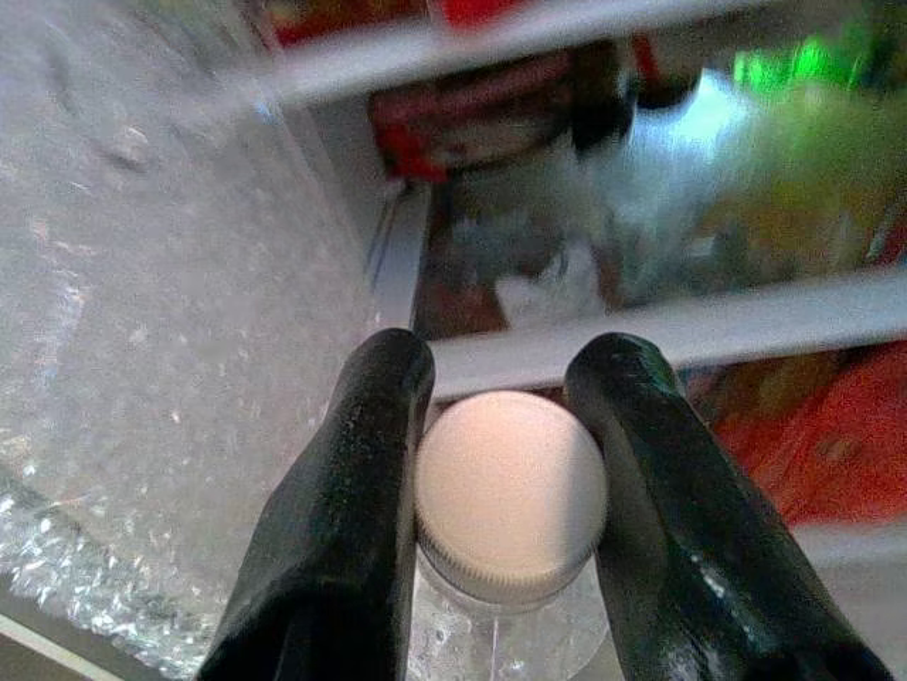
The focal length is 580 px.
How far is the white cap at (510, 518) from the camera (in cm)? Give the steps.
True size: about 2.9 cm
Opposite edges: (510, 392), (510, 605)
Size in the image = 605 - 392 = 213 px
Depth = focal length * true size / size in the image = 580 * 2.9 / 213 = 7.9 cm
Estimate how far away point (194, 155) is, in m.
0.186
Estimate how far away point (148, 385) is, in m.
0.163
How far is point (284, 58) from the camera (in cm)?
18.7
